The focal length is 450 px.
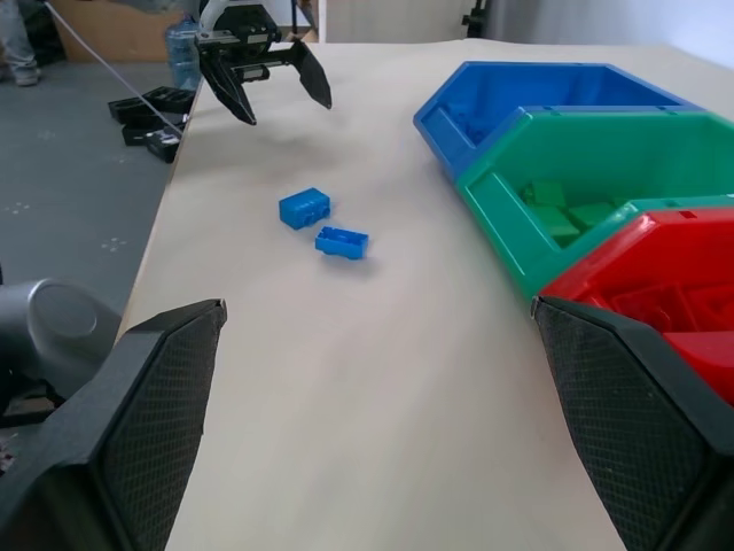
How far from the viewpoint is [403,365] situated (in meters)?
0.222

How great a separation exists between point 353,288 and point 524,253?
0.097 metres

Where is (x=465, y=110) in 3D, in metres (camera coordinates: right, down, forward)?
(0.089, -0.140, 0.388)

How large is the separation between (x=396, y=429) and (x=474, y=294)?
99 mm

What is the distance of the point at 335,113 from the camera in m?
0.474

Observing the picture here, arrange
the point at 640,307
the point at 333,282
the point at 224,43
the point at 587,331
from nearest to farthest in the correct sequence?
the point at 587,331, the point at 640,307, the point at 333,282, the point at 224,43

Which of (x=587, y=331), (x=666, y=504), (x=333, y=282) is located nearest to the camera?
(x=666, y=504)

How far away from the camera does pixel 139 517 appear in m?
0.062

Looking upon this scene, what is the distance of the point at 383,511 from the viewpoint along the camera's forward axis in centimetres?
16.7

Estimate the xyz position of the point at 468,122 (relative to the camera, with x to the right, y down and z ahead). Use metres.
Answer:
(0.093, -0.131, 0.392)

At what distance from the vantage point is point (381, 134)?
0.435 metres

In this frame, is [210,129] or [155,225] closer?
[155,225]

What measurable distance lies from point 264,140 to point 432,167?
15.4cm

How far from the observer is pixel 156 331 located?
0.246 feet

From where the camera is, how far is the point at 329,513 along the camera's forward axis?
16.6 cm

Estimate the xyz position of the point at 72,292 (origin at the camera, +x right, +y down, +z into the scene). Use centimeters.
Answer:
(-25.7, 1.6, 40.2)

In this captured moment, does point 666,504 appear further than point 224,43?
No

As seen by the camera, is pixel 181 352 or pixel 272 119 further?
pixel 272 119

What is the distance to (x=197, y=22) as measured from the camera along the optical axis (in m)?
0.395

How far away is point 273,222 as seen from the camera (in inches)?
12.48

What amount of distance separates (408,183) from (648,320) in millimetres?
209

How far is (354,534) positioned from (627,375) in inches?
4.95

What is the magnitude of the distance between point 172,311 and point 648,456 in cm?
8.1
